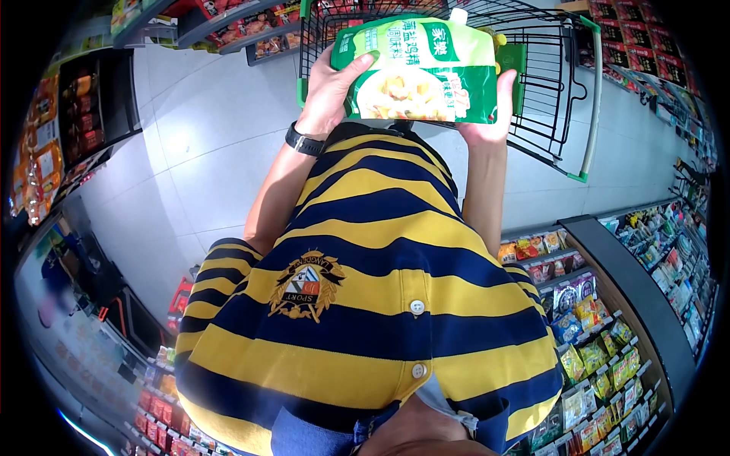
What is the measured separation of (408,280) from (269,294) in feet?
0.401

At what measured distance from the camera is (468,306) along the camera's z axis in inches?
7.19

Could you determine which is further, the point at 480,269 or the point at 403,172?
the point at 403,172

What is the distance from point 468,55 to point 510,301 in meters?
0.284

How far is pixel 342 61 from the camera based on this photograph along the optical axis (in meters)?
0.261

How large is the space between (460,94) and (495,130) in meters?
0.062

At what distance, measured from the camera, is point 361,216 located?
278mm

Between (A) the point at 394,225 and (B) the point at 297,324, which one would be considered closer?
(B) the point at 297,324

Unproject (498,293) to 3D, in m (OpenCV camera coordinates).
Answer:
(0.133, 0.069, 0.205)

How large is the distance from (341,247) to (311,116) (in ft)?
0.603

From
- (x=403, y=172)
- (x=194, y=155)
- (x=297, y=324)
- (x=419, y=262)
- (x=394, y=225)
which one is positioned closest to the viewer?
(x=297, y=324)

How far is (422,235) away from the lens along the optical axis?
22.1 centimetres

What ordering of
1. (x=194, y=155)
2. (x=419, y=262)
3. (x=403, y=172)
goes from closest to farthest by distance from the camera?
1. (x=419, y=262)
2. (x=403, y=172)
3. (x=194, y=155)

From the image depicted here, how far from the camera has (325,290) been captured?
0.181m

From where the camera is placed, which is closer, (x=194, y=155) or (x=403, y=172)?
(x=403, y=172)

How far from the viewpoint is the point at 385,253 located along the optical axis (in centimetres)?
20.2

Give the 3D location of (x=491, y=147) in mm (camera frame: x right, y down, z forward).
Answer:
(169, -106, 274)

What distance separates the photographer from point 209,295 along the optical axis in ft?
0.650

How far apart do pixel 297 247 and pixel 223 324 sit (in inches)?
4.05

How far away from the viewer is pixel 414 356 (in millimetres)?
140

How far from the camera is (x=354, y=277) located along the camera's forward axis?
0.612 ft

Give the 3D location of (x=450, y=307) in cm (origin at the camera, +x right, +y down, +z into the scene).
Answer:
(6.8, 6.7, 17.6)

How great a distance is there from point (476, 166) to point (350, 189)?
0.613 ft
